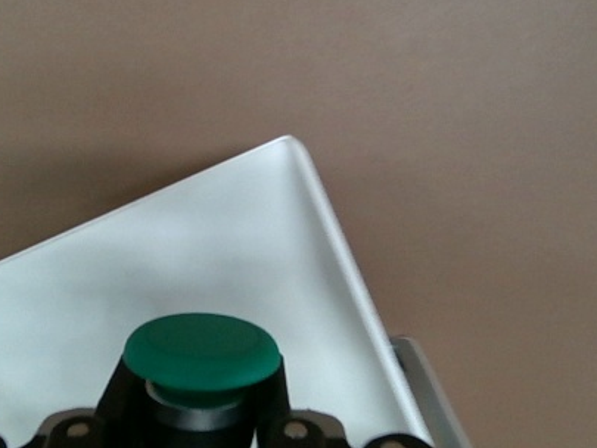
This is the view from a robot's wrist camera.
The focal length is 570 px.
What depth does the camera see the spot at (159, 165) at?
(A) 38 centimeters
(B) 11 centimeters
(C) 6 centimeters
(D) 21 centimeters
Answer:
A
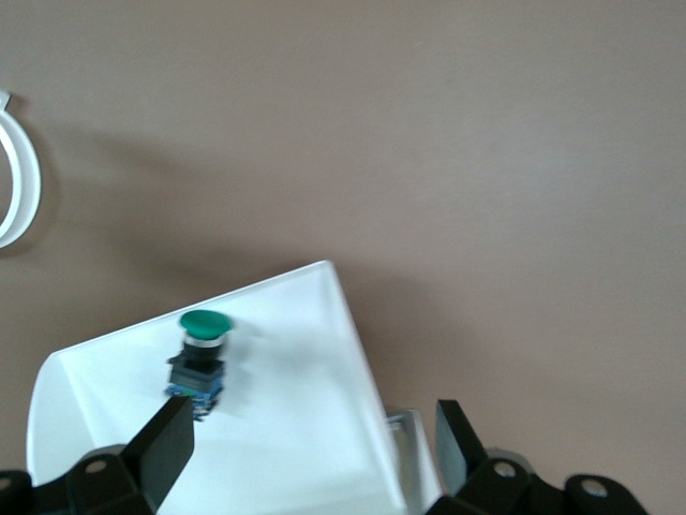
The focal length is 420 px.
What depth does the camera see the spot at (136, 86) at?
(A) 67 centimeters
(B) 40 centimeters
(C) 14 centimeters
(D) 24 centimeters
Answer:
B
